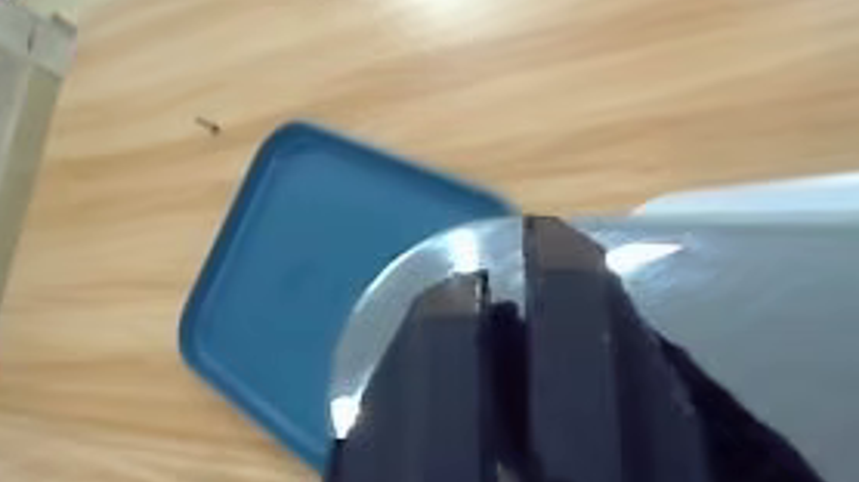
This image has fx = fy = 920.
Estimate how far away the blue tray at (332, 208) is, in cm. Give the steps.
Real size ≈ 17.6 cm
Edge pixels: (223, 395), (399, 161)
Size in pixels = √((399 - 223)² + (395 - 161)²) = 293 px
Depth = focal length × real size / size in pixels = 920 × 17.6 / 293 = 55.3 cm
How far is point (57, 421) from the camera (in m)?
0.672
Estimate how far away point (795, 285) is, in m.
0.123
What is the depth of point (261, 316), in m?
0.551
